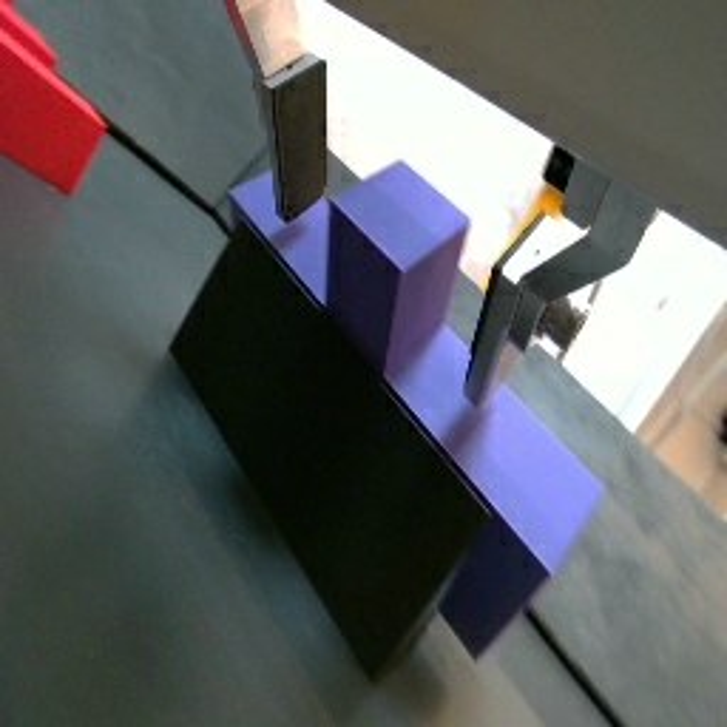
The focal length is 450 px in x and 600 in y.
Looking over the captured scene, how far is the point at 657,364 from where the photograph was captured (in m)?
0.497

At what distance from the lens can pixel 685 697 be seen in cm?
29.8

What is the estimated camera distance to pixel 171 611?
0.089 m

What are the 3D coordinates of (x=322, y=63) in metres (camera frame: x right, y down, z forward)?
(-0.010, -0.072, 0.141)

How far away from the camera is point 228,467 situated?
5.78 inches

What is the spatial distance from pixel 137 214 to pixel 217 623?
241 mm

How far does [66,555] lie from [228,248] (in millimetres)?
108

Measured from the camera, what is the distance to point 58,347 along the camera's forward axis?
0.396 ft

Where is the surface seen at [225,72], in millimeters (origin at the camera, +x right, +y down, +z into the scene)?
(-151, -259, 518)

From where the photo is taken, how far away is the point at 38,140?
18.8 cm

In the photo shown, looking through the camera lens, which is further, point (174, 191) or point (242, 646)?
point (174, 191)

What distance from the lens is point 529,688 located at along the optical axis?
217mm

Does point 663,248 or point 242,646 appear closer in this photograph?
point 242,646

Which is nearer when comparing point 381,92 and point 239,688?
point 239,688

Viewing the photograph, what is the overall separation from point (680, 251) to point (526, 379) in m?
0.247

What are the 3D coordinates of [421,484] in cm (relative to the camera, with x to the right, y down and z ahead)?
(1.9, 2.5, 12.8)

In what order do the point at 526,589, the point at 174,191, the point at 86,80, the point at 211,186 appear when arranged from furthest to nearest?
the point at 211,186 > the point at 174,191 > the point at 86,80 > the point at 526,589

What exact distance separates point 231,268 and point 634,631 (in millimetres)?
335

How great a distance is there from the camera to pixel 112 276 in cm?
18.2

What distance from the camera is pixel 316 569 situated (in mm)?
136

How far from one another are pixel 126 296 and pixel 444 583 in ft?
0.480

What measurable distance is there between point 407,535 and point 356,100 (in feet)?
2.143

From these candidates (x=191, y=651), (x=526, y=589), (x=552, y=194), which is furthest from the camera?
(x=552, y=194)
